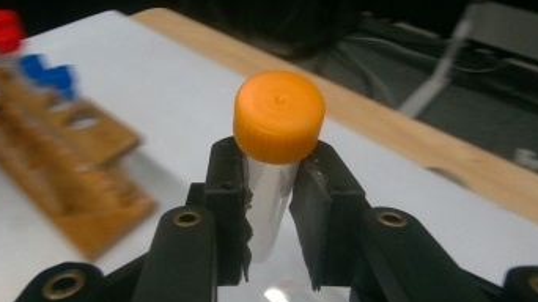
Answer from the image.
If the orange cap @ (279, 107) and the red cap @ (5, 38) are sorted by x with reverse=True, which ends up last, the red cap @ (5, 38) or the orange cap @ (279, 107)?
the red cap

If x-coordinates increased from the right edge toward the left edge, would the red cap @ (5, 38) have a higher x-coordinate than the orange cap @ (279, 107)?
yes

